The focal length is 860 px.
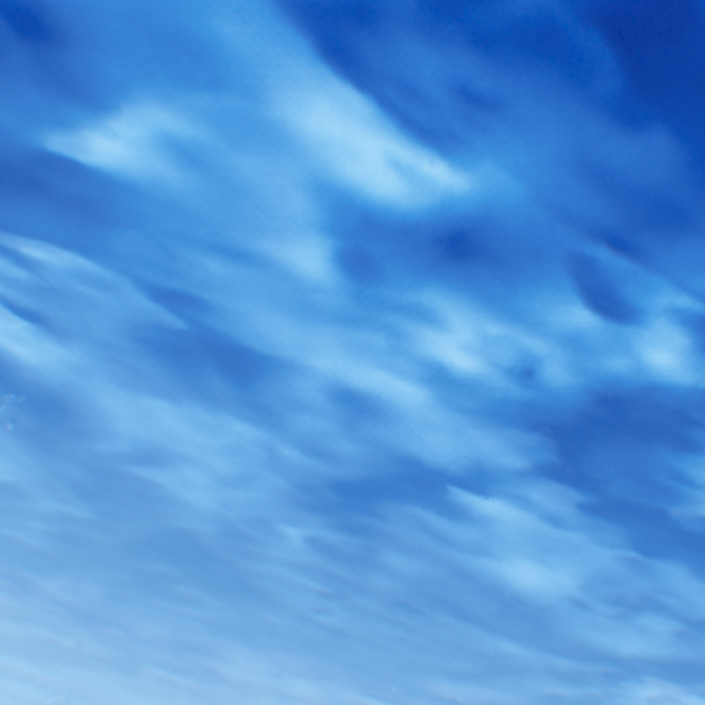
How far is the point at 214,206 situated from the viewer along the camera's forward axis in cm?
1052

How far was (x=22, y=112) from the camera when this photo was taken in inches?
403

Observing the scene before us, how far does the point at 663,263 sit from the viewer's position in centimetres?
905

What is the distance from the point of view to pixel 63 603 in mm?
27323

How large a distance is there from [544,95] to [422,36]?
123 cm

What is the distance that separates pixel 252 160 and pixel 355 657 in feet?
57.4

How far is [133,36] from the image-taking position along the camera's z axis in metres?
8.87

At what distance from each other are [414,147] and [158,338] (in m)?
5.97

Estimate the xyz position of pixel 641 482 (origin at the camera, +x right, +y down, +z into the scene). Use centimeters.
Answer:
(436, 195, 1254)

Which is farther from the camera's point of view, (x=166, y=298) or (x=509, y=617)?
(x=509, y=617)

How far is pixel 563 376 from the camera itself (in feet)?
36.5

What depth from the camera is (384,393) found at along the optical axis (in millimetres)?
12655

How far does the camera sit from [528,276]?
9840 millimetres

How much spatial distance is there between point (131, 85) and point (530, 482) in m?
8.17

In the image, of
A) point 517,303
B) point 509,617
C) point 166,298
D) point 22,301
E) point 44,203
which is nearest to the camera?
point 517,303

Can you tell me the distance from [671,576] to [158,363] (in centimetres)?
945

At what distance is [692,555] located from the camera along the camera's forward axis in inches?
545

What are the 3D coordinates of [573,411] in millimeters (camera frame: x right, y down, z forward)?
(3081, 829, 11650)

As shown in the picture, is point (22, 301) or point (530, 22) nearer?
point (530, 22)

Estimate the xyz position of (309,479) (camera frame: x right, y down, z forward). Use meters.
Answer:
(-0.72, 2.31, 15.63)

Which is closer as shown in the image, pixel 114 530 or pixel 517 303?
pixel 517 303

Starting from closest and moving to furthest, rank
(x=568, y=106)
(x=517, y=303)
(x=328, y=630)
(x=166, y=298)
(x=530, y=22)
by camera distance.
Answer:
(x=530, y=22), (x=568, y=106), (x=517, y=303), (x=166, y=298), (x=328, y=630)

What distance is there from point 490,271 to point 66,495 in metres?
13.2
